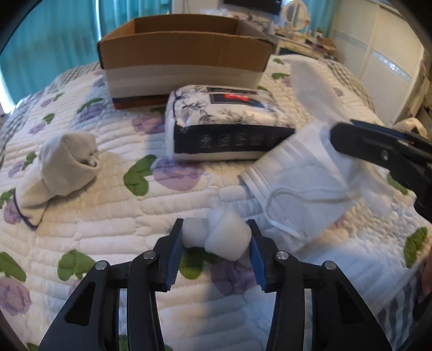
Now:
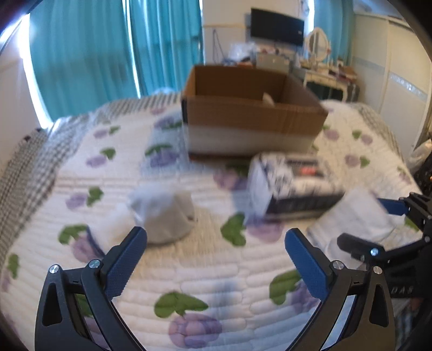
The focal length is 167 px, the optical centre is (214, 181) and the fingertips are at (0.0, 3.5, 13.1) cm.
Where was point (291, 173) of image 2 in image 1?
[209, 99]
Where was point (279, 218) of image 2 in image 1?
[197, 159]
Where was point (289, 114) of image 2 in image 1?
[218, 41]
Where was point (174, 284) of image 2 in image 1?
[74, 242]
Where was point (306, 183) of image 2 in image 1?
[230, 109]
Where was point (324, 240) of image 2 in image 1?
[262, 191]
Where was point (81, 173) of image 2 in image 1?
[23, 142]
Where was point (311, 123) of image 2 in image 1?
[251, 54]
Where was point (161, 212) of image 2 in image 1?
[52, 155]
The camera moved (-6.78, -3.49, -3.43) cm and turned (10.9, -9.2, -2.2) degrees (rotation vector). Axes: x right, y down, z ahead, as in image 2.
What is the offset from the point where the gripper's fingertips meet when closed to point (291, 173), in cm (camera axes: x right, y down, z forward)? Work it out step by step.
Same point in image 1: (209, 99)
Lens distortion: too large to triangulate
Estimated depth ≈ 17.6 cm
Right of the camera ≈ 8.8 cm
Down from the camera ≈ -0.9 cm
Offset = (right, down, depth) − fingertips = (8.8, -0.9, 17.6) − (0.0, 3.5, 13.1) = (8.8, -4.4, 4.5) cm
Between the fingers? no
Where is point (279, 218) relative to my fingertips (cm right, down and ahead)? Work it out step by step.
Same point in image 1: (197, 159)
Lens distortion: too large to triangulate
Estimated depth ≈ 18.6 cm
Right of the camera ≈ 7.8 cm
Down from the camera ≈ 4.4 cm
Offset = (right, down, depth) − fingertips = (7.8, 4.4, 18.6) − (0.0, 3.5, 13.1) = (7.8, 0.9, 5.5) cm
Between the fingers? no
